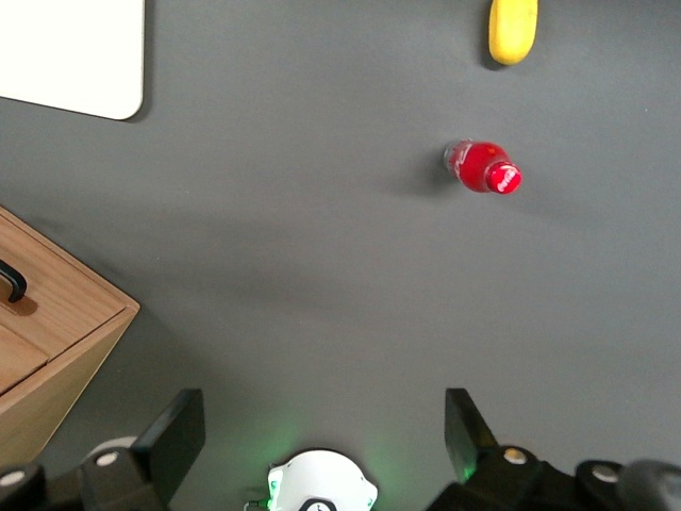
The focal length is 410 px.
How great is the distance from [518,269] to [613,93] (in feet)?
0.794

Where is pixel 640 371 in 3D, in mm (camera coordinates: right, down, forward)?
(438, 171, 604)

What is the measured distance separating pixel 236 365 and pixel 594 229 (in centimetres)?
54.9

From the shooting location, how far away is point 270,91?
0.507 meters

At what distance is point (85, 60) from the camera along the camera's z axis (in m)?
0.503

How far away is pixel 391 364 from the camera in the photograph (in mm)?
623

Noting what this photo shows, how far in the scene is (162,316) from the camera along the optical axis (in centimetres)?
61.8

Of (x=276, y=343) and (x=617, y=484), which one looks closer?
(x=617, y=484)

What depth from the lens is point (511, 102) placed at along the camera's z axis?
0.495 m

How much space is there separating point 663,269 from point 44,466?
41.35 inches

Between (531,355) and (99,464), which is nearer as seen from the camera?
(99,464)

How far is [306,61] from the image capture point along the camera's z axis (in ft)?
1.620

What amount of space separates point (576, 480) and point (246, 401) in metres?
0.633

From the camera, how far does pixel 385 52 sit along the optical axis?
48.6cm

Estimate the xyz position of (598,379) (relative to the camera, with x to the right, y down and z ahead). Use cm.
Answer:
(38.1, 18.6, 61.2)

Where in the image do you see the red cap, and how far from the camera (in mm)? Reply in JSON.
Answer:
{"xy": [503, 177], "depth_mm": 348}

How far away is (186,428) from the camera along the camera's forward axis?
0.126 meters
